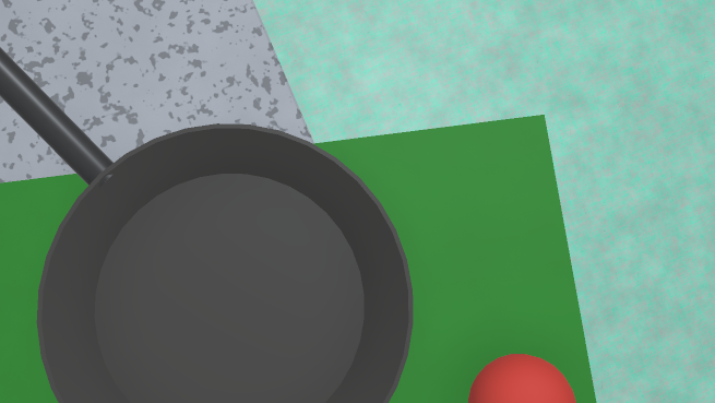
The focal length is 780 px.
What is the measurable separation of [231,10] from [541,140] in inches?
9.80

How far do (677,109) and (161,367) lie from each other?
1293 mm

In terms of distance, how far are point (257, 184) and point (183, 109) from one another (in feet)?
0.250

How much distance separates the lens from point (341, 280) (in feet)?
1.803

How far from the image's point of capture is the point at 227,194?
1.794 feet

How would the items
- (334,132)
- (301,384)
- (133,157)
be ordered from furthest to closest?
(334,132) → (301,384) → (133,157)

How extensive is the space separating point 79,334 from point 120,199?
0.093 m

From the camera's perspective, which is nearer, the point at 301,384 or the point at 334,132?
the point at 301,384

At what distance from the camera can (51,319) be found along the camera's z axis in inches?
19.31

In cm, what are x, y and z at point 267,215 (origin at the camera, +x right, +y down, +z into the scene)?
(-6.3, 1.0, 54.9)

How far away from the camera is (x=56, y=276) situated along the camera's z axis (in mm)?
494

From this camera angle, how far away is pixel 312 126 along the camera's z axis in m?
1.446

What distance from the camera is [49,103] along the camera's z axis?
494 mm

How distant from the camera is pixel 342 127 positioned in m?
1.453

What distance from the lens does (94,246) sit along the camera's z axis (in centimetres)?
51.9

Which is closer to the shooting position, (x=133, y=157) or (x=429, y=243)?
(x=133, y=157)

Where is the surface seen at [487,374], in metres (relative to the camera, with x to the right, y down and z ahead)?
(0.085, 0.113, 0.517)
